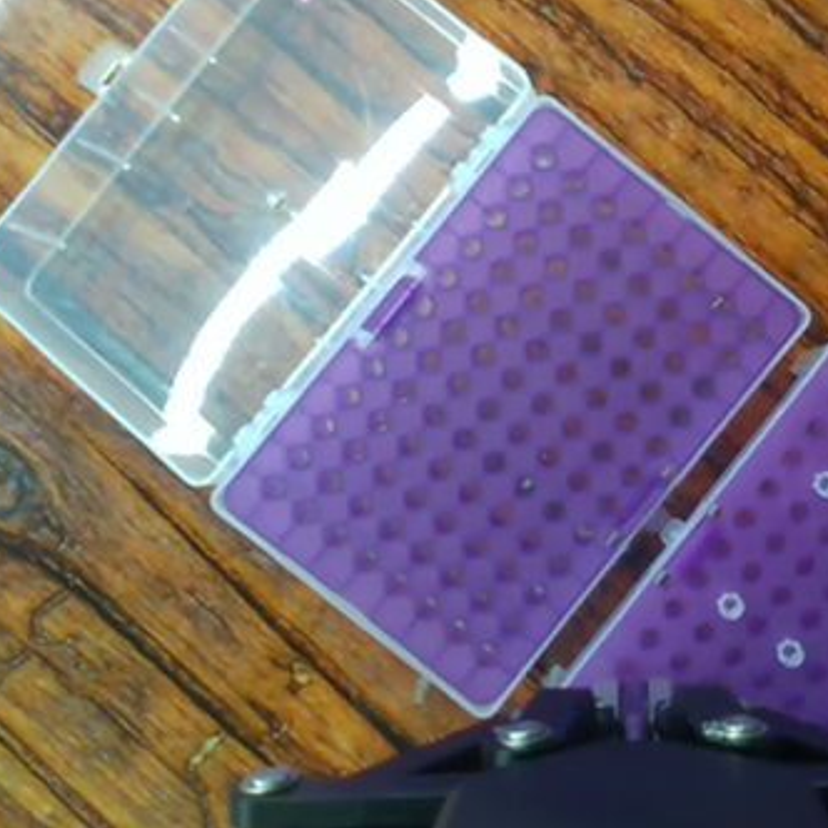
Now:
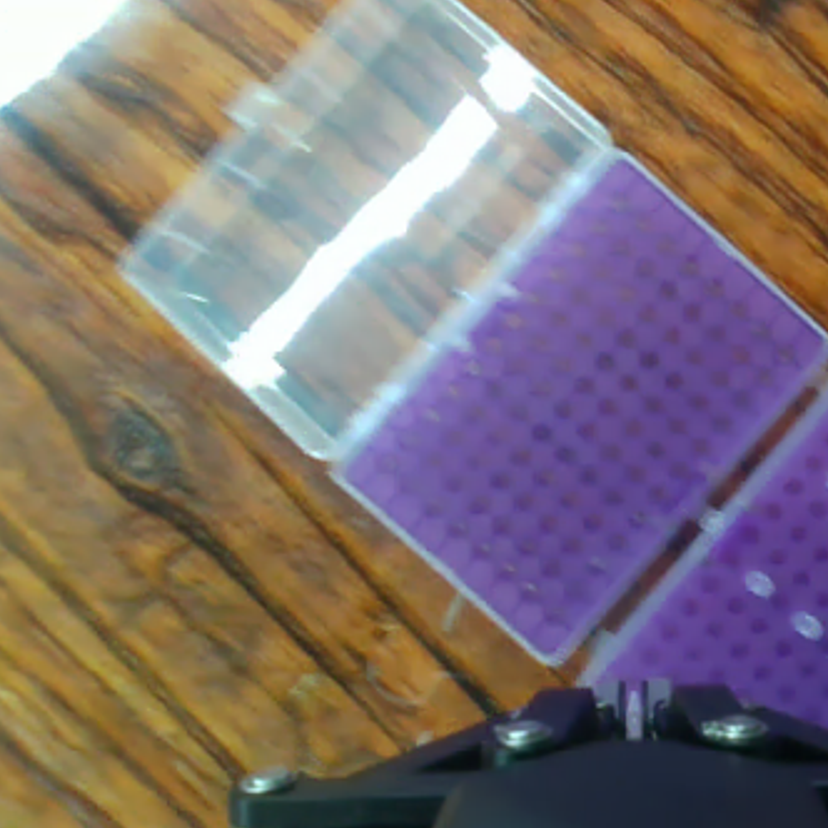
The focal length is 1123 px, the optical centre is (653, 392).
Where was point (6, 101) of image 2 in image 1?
out of view
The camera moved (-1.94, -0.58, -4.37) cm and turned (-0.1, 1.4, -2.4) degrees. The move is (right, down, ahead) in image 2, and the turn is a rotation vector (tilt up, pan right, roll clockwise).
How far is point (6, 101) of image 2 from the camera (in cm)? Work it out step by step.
Match in image 1: out of view, so can't triangulate
Depth ≈ 35.3 cm
